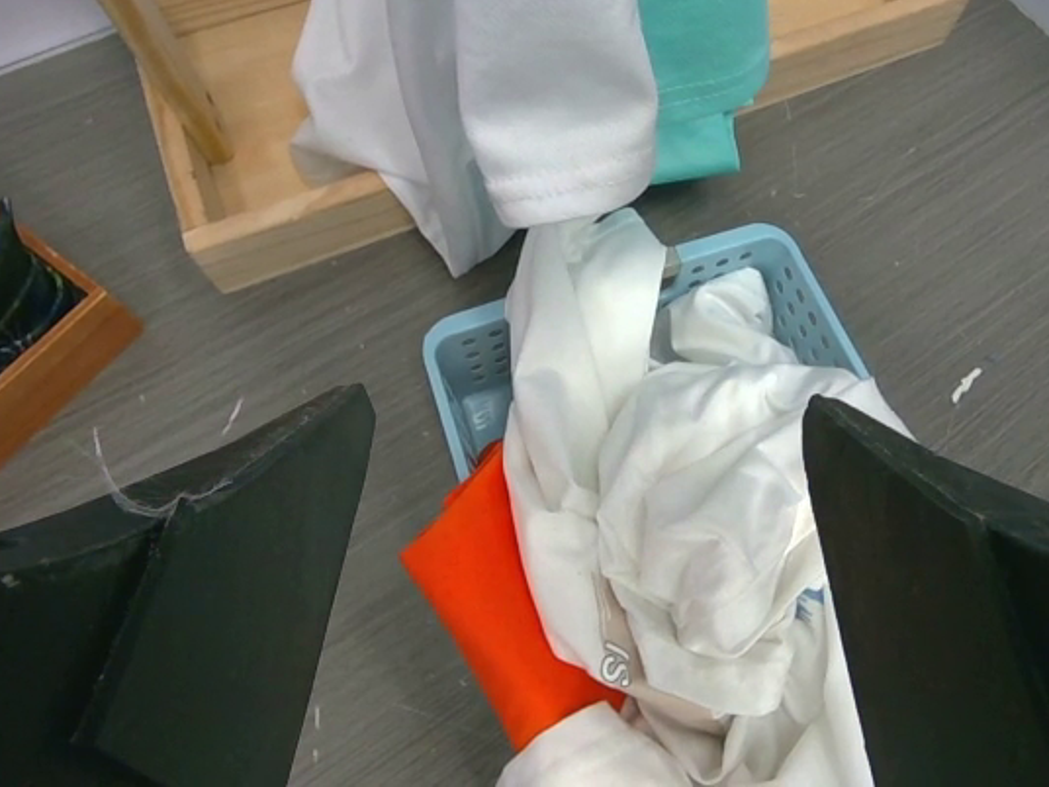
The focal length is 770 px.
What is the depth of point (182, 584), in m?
0.08
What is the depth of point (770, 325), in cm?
45.4
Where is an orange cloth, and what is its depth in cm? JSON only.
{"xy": [490, 601], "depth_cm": 31.3}
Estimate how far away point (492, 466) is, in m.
0.35
